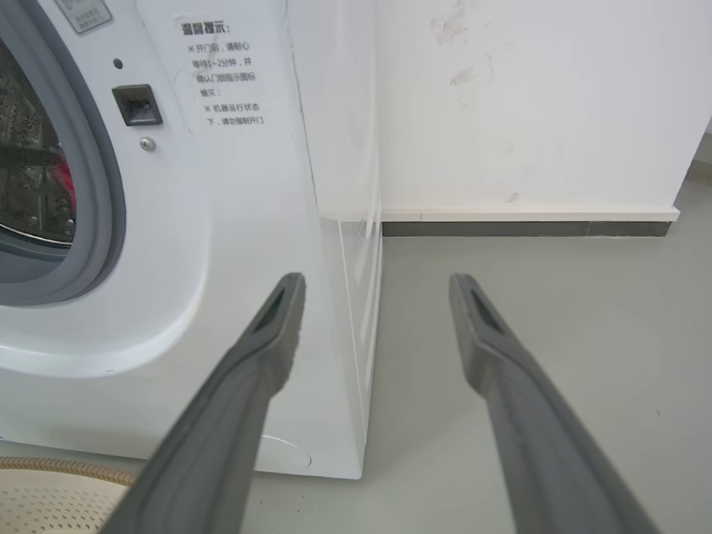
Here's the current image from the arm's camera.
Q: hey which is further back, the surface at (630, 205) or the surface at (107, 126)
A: It's the surface at (630, 205).
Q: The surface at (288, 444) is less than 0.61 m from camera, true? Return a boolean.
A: True
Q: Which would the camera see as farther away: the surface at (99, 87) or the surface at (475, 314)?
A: The surface at (99, 87) sits farther back.
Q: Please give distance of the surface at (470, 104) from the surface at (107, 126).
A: It's about 0.662 m.
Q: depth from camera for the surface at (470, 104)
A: 0.711 m from the camera.
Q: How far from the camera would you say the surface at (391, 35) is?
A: 0.655 m or so.
